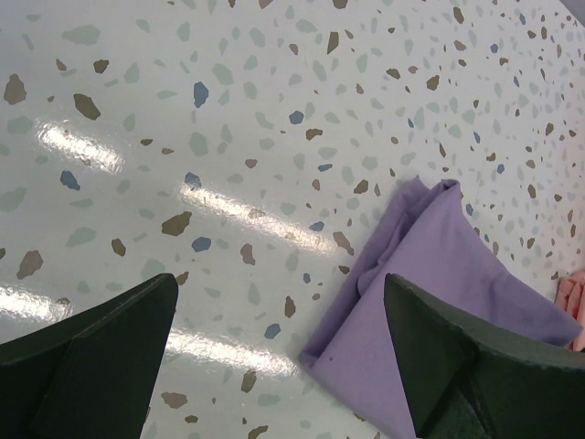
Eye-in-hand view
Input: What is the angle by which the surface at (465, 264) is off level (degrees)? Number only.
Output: 21
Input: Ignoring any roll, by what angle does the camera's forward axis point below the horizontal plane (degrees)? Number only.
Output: 65
